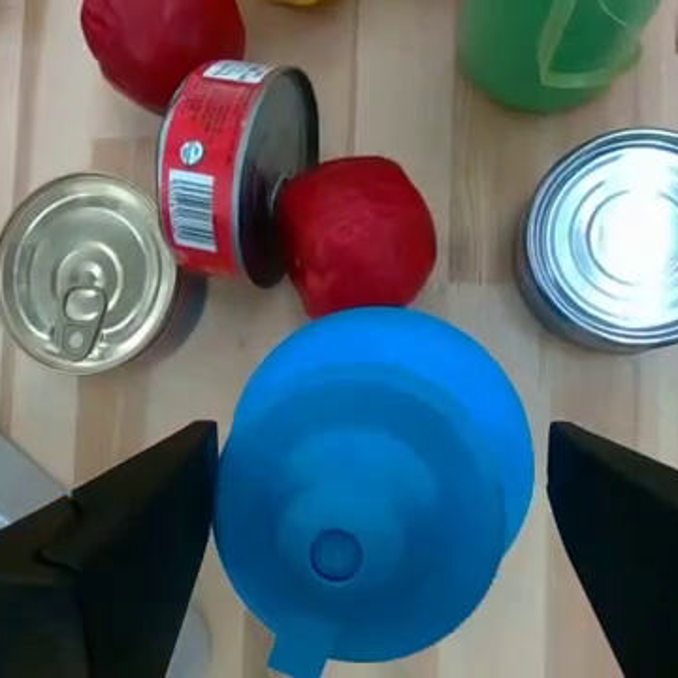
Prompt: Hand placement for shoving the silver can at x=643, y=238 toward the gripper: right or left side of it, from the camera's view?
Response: right

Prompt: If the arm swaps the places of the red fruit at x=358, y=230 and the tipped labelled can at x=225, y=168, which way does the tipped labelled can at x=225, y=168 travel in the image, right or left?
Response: right

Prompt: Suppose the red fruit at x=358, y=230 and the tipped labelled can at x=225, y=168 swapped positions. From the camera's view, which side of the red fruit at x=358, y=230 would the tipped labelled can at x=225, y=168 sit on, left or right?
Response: right

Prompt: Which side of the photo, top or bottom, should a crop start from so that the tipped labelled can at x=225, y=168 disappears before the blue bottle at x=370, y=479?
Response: top

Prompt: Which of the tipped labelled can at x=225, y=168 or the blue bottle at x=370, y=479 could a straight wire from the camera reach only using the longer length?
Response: the tipped labelled can

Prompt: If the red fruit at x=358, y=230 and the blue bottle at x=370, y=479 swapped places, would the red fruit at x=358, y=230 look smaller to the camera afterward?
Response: no

